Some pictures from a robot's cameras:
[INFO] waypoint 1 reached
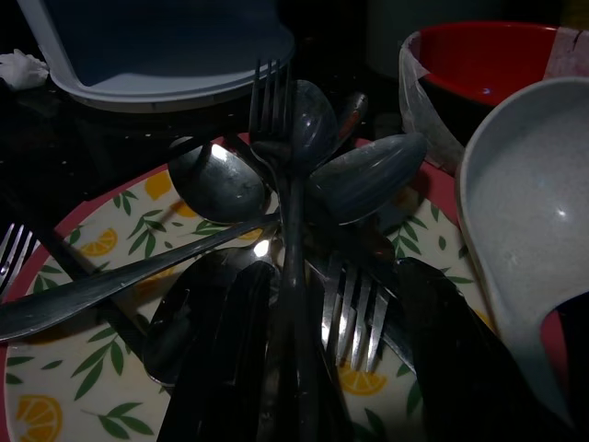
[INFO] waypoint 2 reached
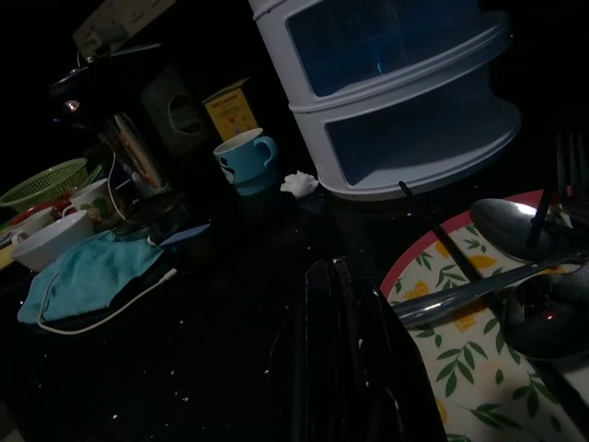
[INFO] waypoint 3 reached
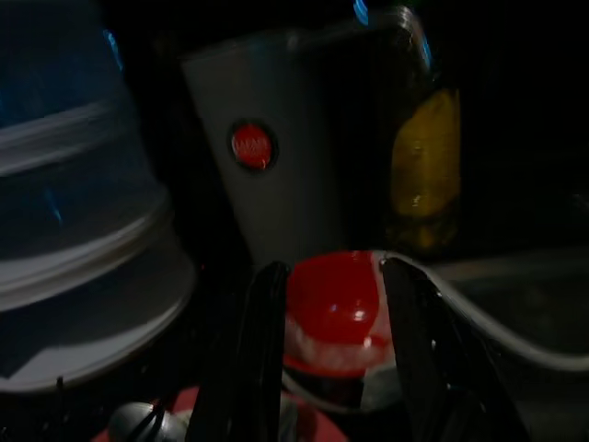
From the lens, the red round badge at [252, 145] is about thirty-three centimetres away.
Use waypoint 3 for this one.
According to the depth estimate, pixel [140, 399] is thirty-one centimetres from the camera.
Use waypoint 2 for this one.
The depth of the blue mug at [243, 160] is fifty-six centimetres.
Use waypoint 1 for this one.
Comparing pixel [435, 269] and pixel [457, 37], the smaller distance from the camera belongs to pixel [435, 269].
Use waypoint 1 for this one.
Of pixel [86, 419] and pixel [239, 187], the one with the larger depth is pixel [239, 187].
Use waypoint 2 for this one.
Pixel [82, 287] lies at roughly fifty-one centimetres from the camera.
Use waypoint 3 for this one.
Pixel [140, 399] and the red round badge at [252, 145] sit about twenty-four centimetres from each other.
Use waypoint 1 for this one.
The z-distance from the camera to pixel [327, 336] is thirteen centimetres.
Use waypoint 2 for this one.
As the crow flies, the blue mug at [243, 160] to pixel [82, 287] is twenty-eight centimetres.
